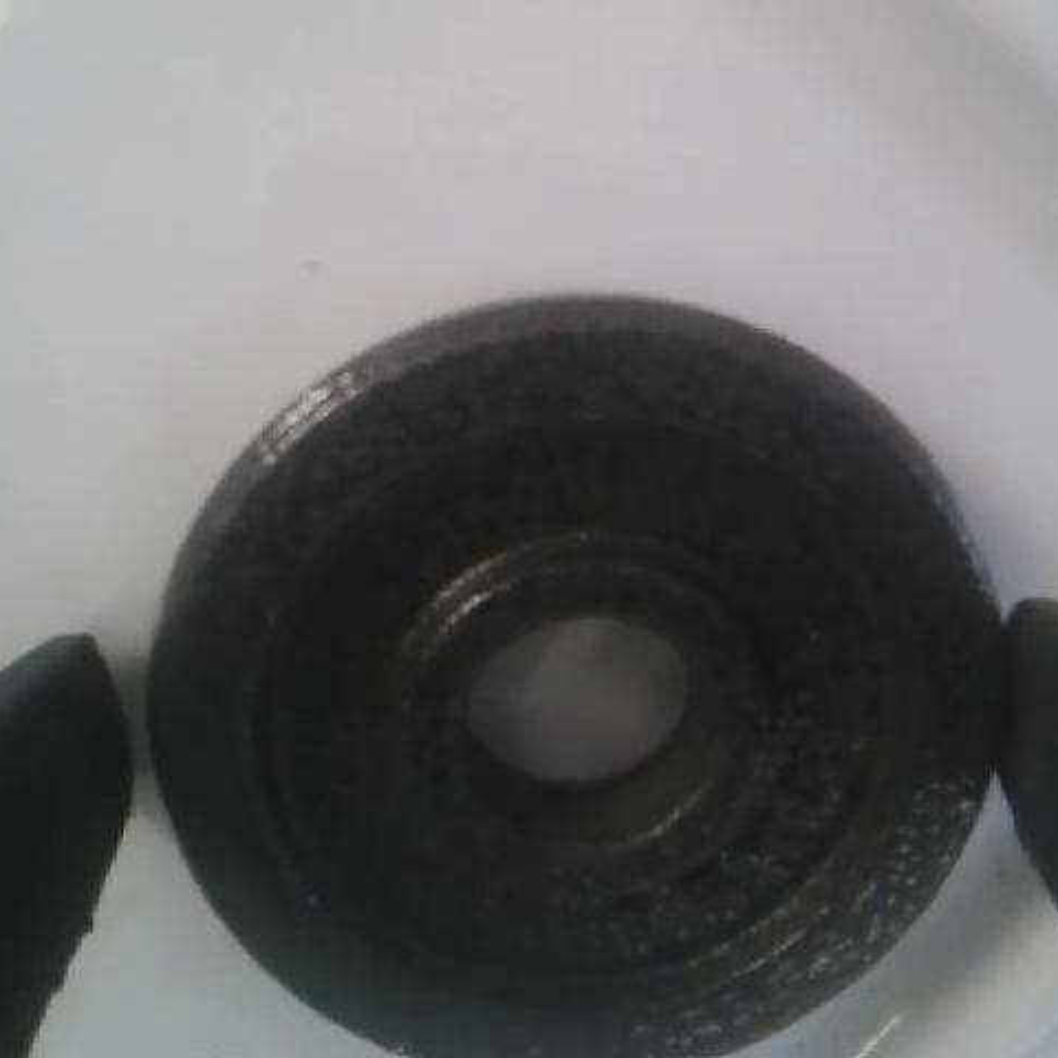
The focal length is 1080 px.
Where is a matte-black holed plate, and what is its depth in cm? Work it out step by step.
Position in the image: (344, 662)
Opposite edges: (148, 678), (995, 678)
Apparent size = 995 - 148 = 847 px
Real size ~ 8.1 cm
Depth = focal length * real size / apparent size = 1080 * 8.1 / 847 = 10.3 cm
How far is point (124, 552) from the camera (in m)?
0.115
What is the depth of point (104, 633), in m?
0.116
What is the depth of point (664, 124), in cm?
10.9
